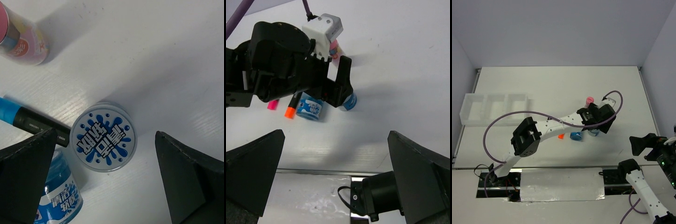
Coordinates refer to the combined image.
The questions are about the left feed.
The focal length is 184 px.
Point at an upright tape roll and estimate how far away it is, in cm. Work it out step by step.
Location: (103, 137)
Opposite edges: (82, 113), (127, 163)
Size in the image = √((127 − 82)² + (163 − 113)²) = 67 px
Physical size ≈ 6.3 cm
Depth = focal length × physical size / size in the image = 184 × 6.3 / 67 = 17.3 cm
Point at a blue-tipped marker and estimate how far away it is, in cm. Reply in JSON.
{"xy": [23, 119], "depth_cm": 22.5}
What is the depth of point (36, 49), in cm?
19.3
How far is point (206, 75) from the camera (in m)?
0.228
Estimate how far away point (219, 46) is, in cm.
22.3
